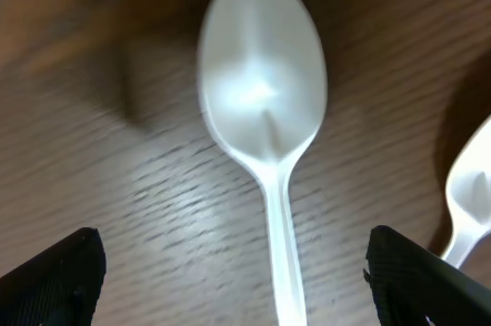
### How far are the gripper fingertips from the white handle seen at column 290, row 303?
Approx. 7.2 centimeters.

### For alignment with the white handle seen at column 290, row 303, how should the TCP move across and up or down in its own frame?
Right 2.6 centimeters, then down 5.8 centimeters.

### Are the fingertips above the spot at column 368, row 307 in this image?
Yes.

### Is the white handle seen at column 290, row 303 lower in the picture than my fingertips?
Yes.

